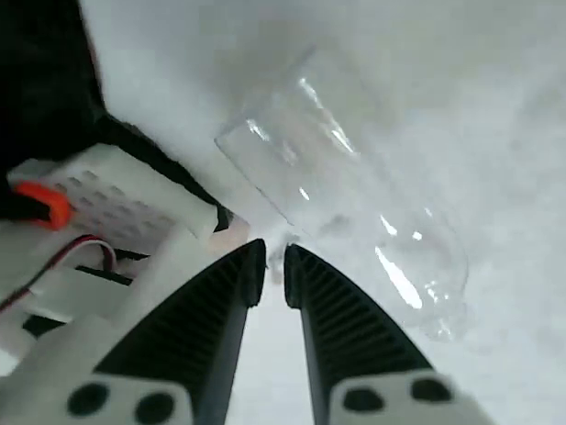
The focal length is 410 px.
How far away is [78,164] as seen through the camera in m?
0.177

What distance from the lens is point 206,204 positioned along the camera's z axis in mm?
199

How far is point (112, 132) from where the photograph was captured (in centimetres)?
18.9

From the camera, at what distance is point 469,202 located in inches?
6.30

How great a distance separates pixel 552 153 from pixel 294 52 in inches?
3.86

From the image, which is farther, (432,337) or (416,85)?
(432,337)

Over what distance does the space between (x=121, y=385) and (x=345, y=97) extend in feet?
0.392

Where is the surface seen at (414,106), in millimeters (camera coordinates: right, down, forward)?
(47, -38, 146)

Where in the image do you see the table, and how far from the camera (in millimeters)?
(508, 101), 135 millimeters

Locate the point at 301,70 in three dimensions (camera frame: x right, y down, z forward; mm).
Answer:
(7, -53, 153)

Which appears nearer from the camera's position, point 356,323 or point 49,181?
point 356,323

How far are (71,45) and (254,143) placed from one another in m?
0.083

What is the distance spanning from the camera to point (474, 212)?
0.162 m

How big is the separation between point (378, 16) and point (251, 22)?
0.148ft

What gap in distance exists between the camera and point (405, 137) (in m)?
0.155

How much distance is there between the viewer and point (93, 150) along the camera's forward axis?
0.183 m

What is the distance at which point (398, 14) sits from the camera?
5.15 inches
